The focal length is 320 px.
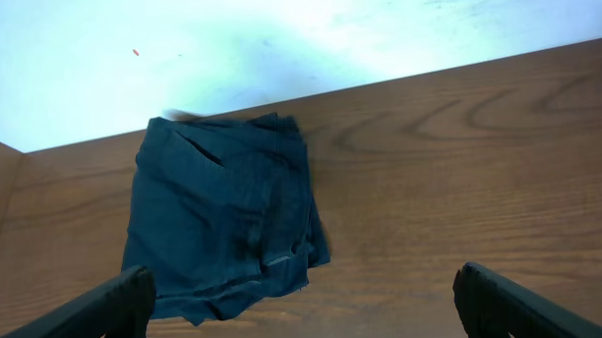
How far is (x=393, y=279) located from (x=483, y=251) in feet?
0.405

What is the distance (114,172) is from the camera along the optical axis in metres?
0.572

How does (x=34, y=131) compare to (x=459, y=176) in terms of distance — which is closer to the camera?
(x=459, y=176)

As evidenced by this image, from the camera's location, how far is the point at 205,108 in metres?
0.562

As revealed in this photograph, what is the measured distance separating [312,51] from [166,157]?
0.257 m

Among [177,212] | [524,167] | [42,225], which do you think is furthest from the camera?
[42,225]

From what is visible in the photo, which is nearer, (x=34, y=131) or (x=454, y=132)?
(x=454, y=132)

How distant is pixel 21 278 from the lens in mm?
517

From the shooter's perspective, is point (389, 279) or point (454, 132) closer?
point (389, 279)

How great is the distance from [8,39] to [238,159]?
0.323 metres

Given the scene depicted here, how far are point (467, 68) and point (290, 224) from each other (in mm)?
400

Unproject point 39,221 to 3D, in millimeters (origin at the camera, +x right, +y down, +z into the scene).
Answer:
(-453, 91, 556)

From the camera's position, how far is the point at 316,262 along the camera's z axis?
418mm

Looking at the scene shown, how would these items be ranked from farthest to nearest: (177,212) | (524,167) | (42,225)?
(42,225) > (524,167) > (177,212)

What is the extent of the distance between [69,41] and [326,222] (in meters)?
0.420

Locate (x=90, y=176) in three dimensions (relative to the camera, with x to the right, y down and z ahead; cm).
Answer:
(-37.8, 1.3, 57.7)

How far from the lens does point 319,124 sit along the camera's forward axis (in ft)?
1.764

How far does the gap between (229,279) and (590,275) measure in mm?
436

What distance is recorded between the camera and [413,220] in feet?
1.466

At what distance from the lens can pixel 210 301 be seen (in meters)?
0.398

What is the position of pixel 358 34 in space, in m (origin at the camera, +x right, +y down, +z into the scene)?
(0.082, -0.191, 0.452)

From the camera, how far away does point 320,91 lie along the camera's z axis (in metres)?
0.554

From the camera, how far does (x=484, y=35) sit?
0.478m
